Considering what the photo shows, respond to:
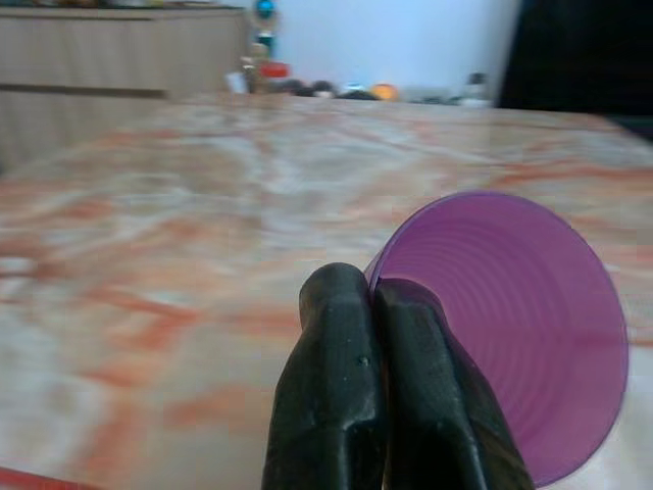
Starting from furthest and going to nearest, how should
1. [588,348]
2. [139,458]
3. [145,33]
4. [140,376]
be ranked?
[145,33]
[140,376]
[139,458]
[588,348]

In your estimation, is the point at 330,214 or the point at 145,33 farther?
the point at 145,33

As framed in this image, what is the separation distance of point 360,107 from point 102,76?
62.2cm

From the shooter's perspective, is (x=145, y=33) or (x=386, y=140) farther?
(x=145, y=33)

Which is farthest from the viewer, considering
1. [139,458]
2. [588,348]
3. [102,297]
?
[102,297]

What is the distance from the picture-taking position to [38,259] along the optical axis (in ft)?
1.090

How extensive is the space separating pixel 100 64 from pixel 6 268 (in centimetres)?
82.9

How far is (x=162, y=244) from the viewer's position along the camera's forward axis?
1.172 ft

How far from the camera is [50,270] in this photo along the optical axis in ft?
1.054

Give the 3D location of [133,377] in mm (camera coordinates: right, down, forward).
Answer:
(-111, 75, 234)

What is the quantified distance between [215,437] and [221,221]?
0.231 m

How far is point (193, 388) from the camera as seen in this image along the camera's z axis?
0.228 metres

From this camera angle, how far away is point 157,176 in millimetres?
495

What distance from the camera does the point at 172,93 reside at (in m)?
1.013

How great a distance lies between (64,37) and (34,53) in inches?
3.99

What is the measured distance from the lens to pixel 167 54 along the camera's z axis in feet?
3.198

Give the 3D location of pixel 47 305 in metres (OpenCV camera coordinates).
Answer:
(-0.195, 0.042, 0.284)

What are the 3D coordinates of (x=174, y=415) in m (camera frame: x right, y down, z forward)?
(-0.080, 0.088, 0.213)

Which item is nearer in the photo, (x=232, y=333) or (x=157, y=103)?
(x=232, y=333)

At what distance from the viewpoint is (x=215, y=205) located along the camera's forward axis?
1.398 ft

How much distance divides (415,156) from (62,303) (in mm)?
463

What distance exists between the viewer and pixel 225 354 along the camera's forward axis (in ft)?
0.819

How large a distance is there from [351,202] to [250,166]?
0.524 ft
